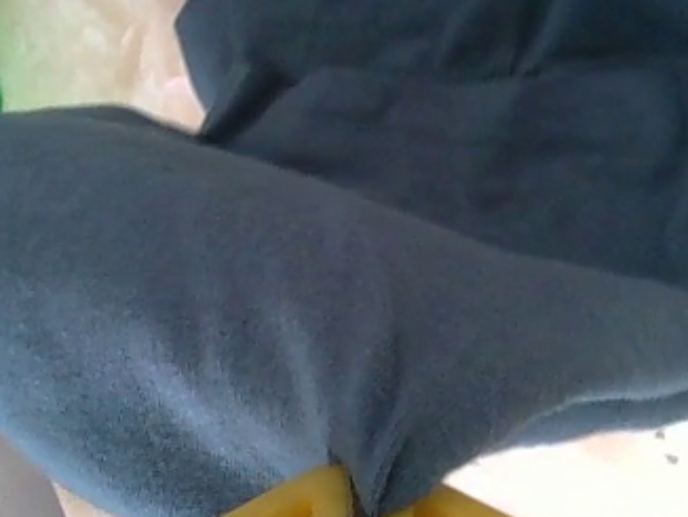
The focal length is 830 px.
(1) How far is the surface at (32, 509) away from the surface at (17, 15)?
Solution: In the real scene, the surface at (32, 509) and the surface at (17, 15) are separated by 474 mm, point to point.
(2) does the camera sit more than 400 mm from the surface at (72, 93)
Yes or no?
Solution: yes
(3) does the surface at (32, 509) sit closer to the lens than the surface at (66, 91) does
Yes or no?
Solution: no
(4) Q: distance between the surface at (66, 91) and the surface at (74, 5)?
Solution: The estimated distance from the surface at (74, 5) to the surface at (66, 91) is 58 mm.
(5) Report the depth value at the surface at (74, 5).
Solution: Relative to the camera, the surface at (74, 5) sits at a depth of 440 mm.
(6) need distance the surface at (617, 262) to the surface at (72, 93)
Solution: The surface at (72, 93) lies at a distance from the surface at (617, 262) of about 350 mm.
